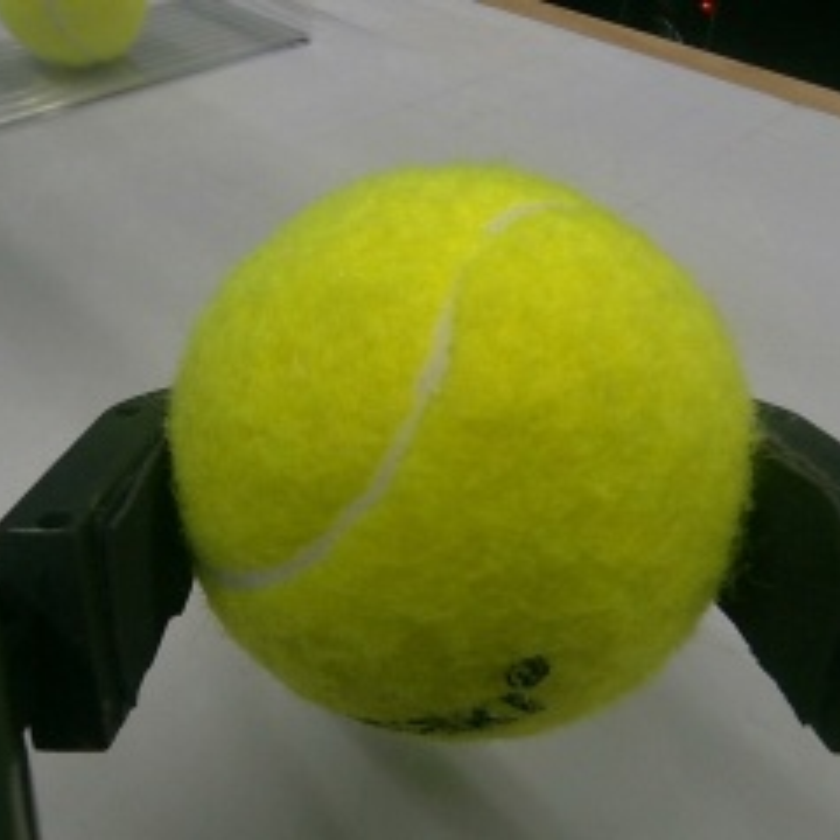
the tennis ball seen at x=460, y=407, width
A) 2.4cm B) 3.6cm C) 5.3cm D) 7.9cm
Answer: C
